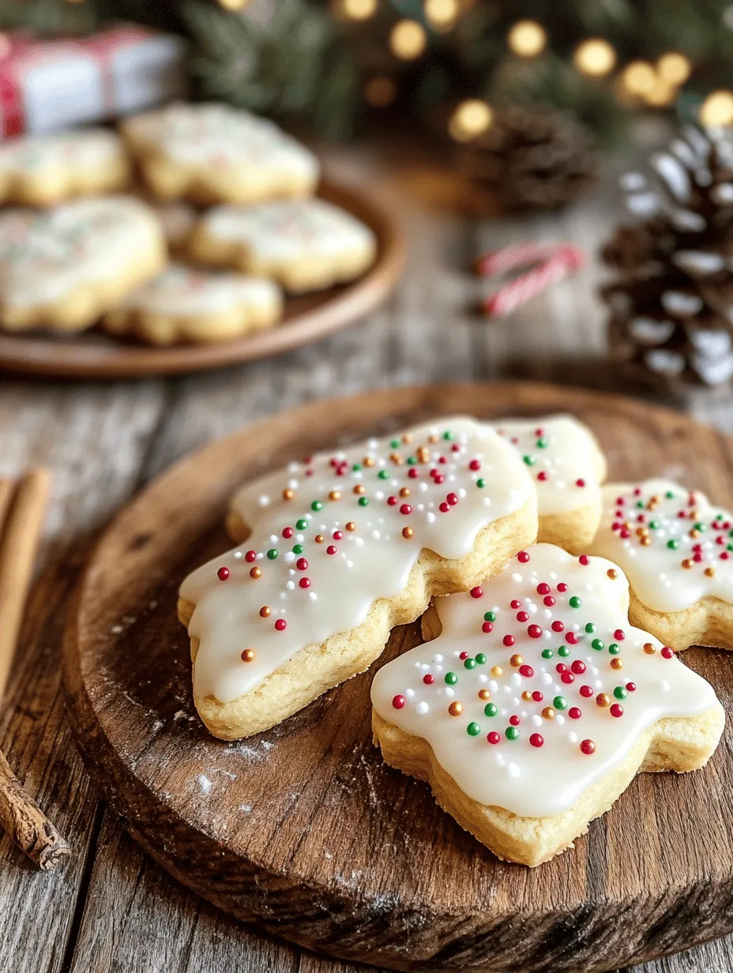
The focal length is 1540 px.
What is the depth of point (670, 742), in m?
0.301
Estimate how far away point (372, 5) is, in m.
0.563
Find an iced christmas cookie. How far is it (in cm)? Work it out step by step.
Position in the image: (346, 565)
Edge pixels: (193, 678), (506, 445)
Apparent size = sqrt((506 - 193)**2 + (678 - 445)**2) = 390 px
Physical size ~ 8.2 cm
Depth = focal length * physical size / apparent size = 1540 * 8.2 / 390 = 32.4 cm
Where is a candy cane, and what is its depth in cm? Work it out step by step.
Position in the image: (532, 277)
Edge pixels: (484, 302), (579, 249)
Apparent size = sqrt((579 - 484)**2 + (302 - 249)**2) = 109 px
Physical size ~ 3.7 cm
Depth = focal length * physical size / apparent size = 1540 * 3.7 / 109 = 52.3 cm
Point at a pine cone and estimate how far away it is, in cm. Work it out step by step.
Position in the image: (531, 159)
Edge pixels: (459, 155), (597, 163)
Apparent size = sqrt((597 - 459)**2 + (163 - 155)**2) = 138 px
Physical size ~ 5.0 cm
Depth = focal length * physical size / apparent size = 1540 * 5.0 / 138 = 55.8 cm
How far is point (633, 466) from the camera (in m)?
0.389
